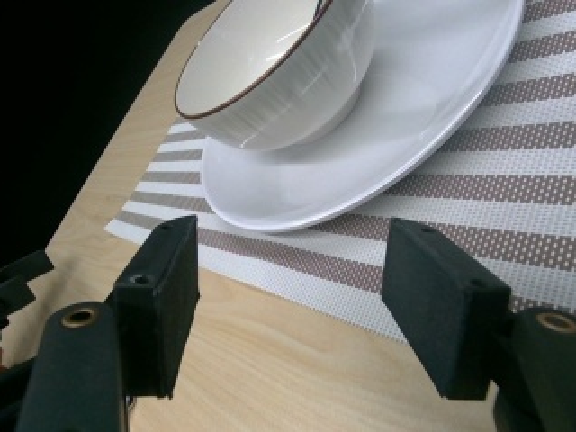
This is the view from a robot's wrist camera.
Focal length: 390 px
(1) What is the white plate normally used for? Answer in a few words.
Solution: Serving or holding food
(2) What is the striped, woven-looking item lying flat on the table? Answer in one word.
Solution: Placemat
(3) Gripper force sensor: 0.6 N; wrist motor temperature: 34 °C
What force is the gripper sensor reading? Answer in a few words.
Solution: 0.6 N
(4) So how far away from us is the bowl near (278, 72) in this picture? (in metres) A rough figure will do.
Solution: Its depth is about 0.16 meters.
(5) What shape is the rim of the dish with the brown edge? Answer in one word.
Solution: Round
